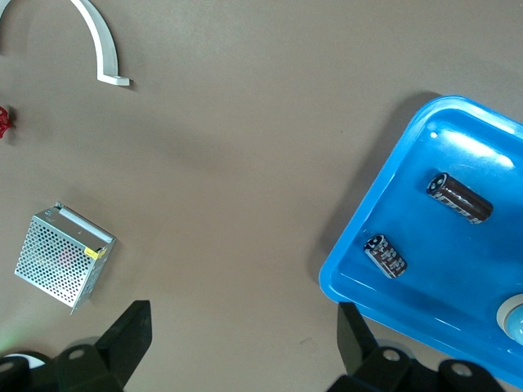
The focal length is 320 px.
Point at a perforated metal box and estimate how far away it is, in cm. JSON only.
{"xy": [64, 259], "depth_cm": 42.3}
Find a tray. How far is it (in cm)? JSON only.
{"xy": [441, 278], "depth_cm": 39.1}
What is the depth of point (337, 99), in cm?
34.6
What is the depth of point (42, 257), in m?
0.427
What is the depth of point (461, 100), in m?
0.298
